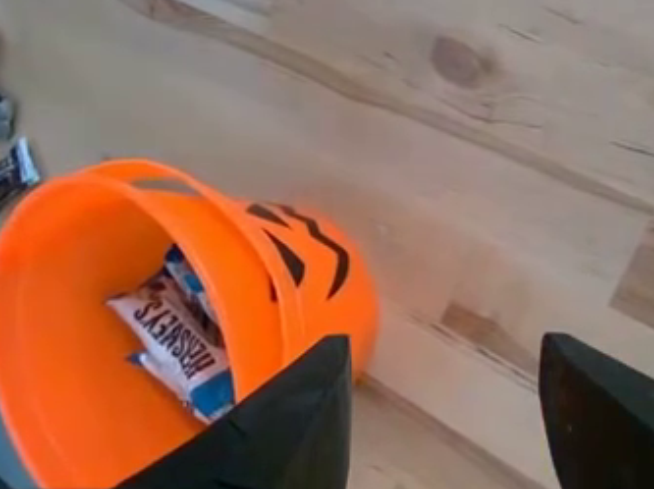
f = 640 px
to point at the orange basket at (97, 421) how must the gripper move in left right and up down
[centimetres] Left 15.0 centimeters / down 12.2 centimeters.
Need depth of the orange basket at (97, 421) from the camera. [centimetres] Roughly 29.5 centimeters.
